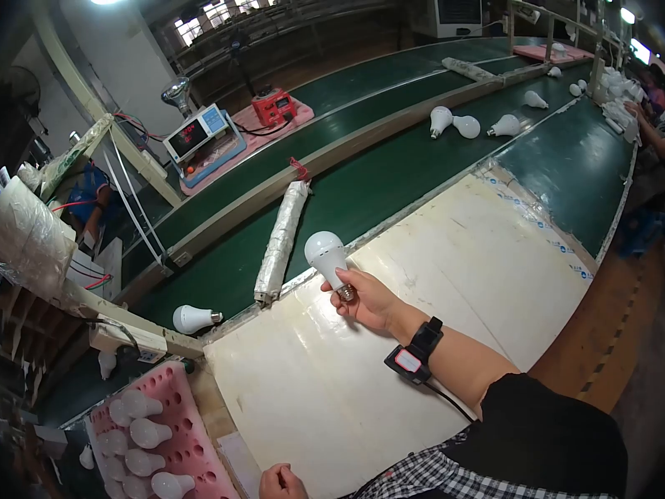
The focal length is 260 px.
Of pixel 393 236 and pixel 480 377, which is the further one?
pixel 393 236

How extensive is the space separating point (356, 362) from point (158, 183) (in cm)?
78.8

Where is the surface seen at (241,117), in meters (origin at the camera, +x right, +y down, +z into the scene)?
(-0.382, -0.549, 0.914)

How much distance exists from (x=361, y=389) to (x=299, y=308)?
0.641 feet

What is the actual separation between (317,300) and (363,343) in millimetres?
123

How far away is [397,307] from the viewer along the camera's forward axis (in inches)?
14.58

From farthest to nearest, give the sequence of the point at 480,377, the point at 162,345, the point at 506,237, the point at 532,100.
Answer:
the point at 532,100 → the point at 506,237 → the point at 162,345 → the point at 480,377

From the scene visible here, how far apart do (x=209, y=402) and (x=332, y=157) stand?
0.638 m

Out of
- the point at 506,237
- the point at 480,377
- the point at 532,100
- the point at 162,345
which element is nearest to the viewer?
the point at 480,377

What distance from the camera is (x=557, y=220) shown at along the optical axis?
0.424 metres

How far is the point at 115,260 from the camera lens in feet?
2.283

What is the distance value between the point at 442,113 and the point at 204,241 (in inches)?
29.20

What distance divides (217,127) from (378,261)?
0.664 m

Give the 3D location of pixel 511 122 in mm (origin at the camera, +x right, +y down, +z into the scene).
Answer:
(533, -378, 550)

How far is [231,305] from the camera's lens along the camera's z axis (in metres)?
0.521

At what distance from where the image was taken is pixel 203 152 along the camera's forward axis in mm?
835

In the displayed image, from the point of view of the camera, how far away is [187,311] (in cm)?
47.8

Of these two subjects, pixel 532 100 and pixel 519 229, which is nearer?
pixel 519 229

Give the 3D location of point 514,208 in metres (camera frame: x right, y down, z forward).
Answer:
(0.415, -0.095, 0.469)

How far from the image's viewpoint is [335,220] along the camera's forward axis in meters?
0.574

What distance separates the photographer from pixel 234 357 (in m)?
0.448

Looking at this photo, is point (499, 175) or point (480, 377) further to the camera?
point (499, 175)

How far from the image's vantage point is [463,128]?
591 mm
